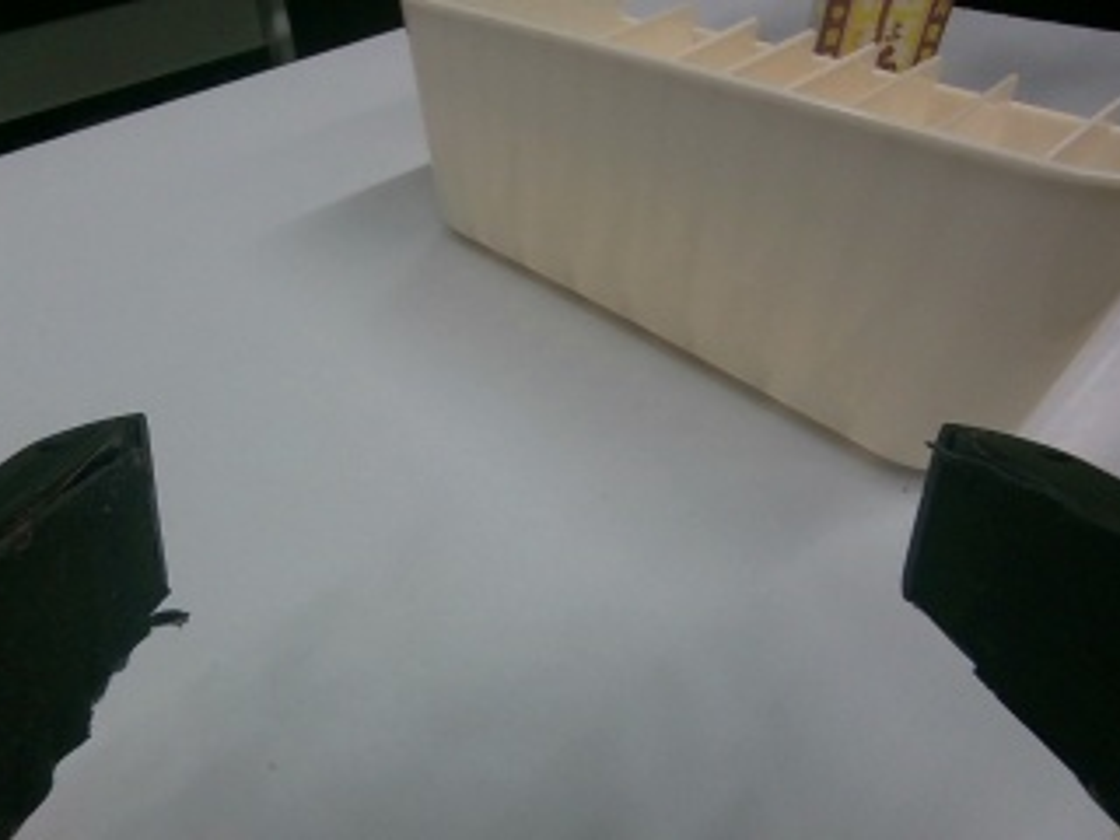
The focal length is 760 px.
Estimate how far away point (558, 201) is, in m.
0.25
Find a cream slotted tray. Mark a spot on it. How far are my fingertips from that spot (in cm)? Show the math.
Where the fingertips would meet: at (526, 470), depth ≈ 11.4 cm
Cream slotted tray: at (876, 232), depth ≈ 17.1 cm
Ahead = object depth - fingertip depth = 17.1 - 11.4 = 5.7 cm
Right of the fingertips ≈ 8.4 cm
Down from the fingertips ≈ -5.0 cm
Total distance = sqrt(ahead^2 + right^2 + down^2) = sqrt(5.7^2 + 8.4^2 + (-5.0)^2) = 11.3 cm
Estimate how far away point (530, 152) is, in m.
0.24
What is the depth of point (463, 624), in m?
0.18
